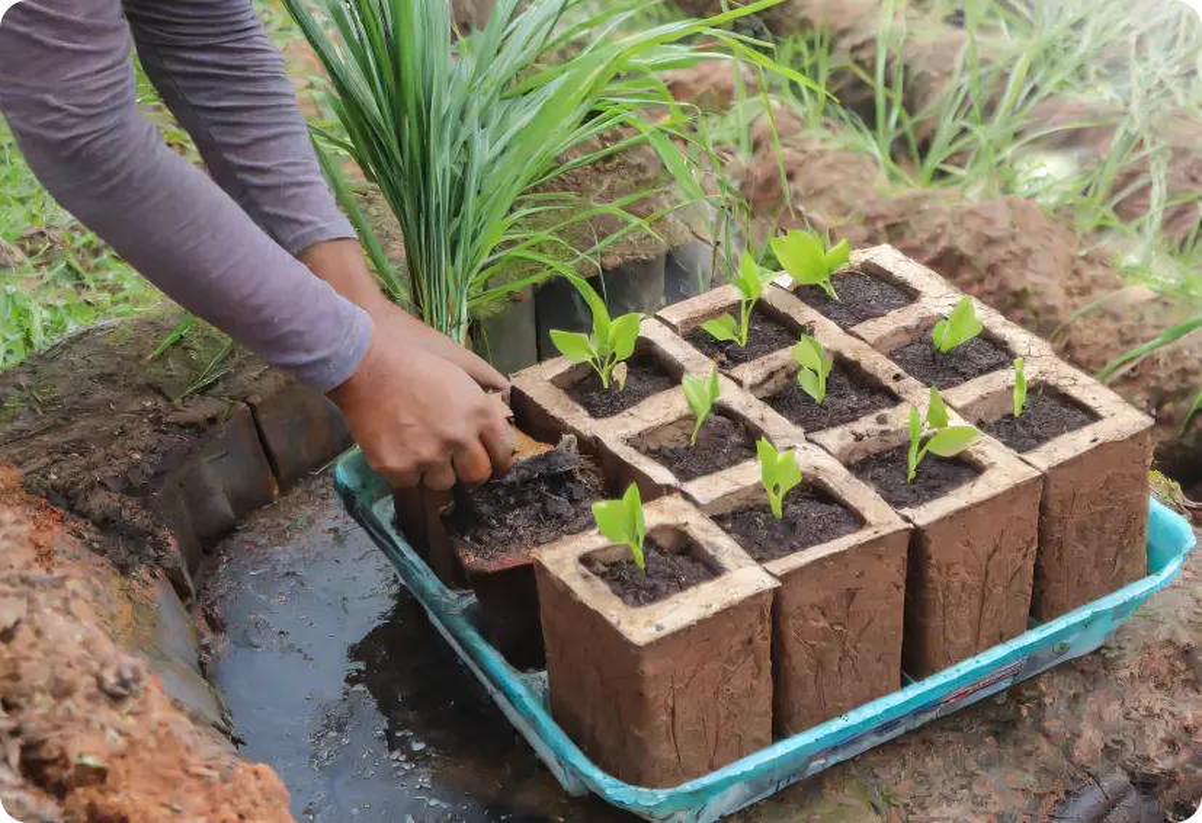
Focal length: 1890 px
Q1. Depth of the coir pot block at pixel <660, 653> from the viewer? (in inches) Number only.
A1. 37.8

Q2. What's the range from the camera to the young sprout at pixel <601, 339>? (in inches) Number only.
A2. 44.2

Q3. The point at <366, 406> or the point at <791, 307>, which one's closer?
A3. point at <366, 406>

Q4. Is the separation between the point at <975, 487> and the camera under 90 inches?
A4. Yes.

